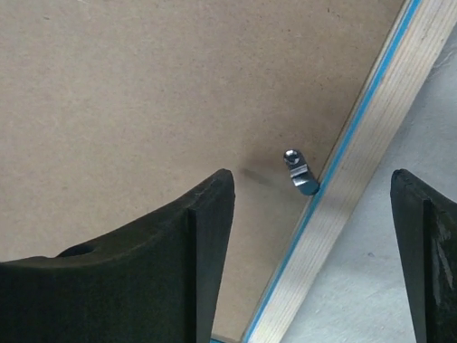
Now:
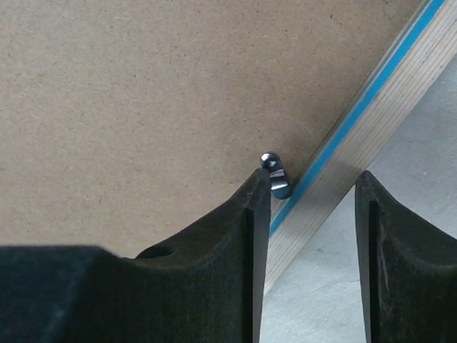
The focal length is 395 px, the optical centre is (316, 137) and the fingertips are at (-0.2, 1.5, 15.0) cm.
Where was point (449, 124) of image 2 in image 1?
out of view
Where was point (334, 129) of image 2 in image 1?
[349, 120]
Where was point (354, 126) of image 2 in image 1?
[365, 113]
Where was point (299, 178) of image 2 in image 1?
[322, 174]
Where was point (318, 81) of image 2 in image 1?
[327, 74]
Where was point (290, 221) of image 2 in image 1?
[316, 220]
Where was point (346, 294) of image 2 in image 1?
[400, 300]
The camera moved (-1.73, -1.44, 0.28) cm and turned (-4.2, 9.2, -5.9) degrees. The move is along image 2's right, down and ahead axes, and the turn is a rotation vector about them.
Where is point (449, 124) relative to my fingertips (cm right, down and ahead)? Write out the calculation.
In image 1: out of view, so can't triangulate
Depth ≈ 15.6 cm
Right of the camera = (x - centre x) * depth / focal length = (449 - 316) * 15.6 / 395 = 5.3 cm
Down from the camera = (y - centre y) * depth / focal length = (124 - 137) * 15.6 / 395 = -0.5 cm
From the fingertips = (right, down, depth) - fingertips = (5.3, -0.5, 15.6) - (-0.2, 1.5, 15.0) = (5.5, -2.0, 0.6) cm
Is that point where the fingertips would close? no
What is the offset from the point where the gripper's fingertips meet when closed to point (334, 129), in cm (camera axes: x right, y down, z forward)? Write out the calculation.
In image 1: (349, 120)
Lens distortion: small
Without the rotation = (349, 120) rotated by (4.2, -9.2, 5.9) degrees = (289, 91)
Shift in x = 289 - 334 = -45 px
Pixels from centre = 289 - 316 = -27 px
Depth = (focal length * move right - pixels from centre * move ahead) / shift = (395 * (-1.73) - (-27) * 0.28) / (-45) = (-683.35 - (-7.56)) / (-45) = -675.79 / (-45) = 15.0 cm
Right of the camera = (x - centre x) * depth / focal length = (334 - 316) * 15.0 / 395 = 0.7 cm
Down from the camera = (y - centre y) * depth / focal length = (129 - 137) * 15.0 / 395 = -0.3 cm
From the fingertips = (right, down, depth) - fingertips = (0.7, -0.3, 15.0) - (-0.2, 1.5, 15.0) = (0.9, -1.8, 0.0) cm
Is that point where the fingertips would close? maybe
